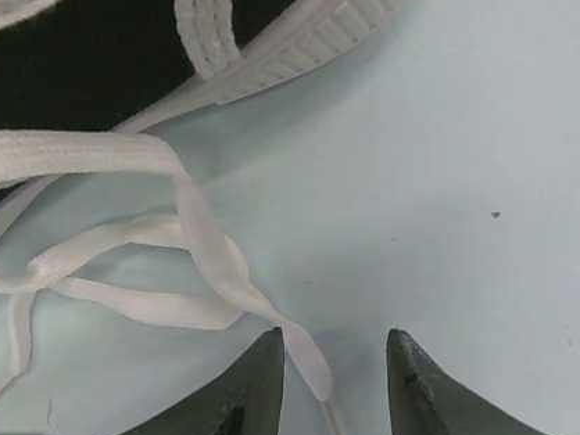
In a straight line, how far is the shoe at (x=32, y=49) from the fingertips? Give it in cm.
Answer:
about 9.8 centimetres
